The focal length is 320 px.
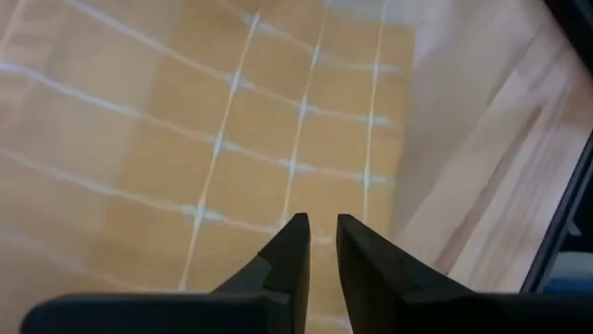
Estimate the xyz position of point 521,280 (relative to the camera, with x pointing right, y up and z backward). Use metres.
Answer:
(0.169, -0.085, -0.236)

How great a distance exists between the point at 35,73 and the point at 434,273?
0.545 ft

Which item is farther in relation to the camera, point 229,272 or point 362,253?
point 229,272

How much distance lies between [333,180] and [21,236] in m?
0.147

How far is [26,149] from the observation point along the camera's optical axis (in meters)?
0.128

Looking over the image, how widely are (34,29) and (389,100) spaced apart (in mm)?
193

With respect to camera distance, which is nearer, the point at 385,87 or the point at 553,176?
the point at 385,87

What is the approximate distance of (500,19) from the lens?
0.286 metres

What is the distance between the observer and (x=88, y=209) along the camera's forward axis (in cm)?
13.5

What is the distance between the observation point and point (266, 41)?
0.183m

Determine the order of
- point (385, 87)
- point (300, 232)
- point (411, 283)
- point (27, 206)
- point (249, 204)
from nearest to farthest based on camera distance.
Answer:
point (411, 283) → point (300, 232) → point (27, 206) → point (249, 204) → point (385, 87)

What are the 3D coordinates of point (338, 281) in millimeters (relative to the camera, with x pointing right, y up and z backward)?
(23, -63, -173)

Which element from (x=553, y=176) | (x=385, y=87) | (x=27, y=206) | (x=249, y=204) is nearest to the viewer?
(x=27, y=206)

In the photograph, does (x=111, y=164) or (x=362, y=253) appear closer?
(x=362, y=253)

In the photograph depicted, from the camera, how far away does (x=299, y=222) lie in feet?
0.317

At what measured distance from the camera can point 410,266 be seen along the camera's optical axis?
0.223ft

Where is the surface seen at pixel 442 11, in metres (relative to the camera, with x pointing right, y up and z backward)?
(0.115, 0.123, -0.253)

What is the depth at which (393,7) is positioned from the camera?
0.232 metres

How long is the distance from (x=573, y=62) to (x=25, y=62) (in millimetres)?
452

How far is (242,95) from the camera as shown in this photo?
17.2 centimetres

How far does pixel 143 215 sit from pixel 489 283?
0.228 metres

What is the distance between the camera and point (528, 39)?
300mm

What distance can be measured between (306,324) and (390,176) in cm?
10.2
